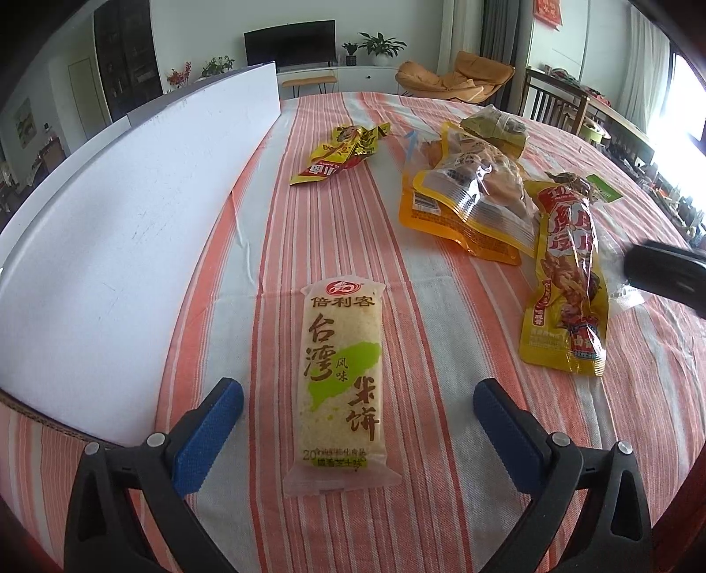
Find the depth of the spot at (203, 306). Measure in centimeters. 14.1
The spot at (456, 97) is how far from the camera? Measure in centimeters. 125.3
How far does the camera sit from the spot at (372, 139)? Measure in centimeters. 24.3
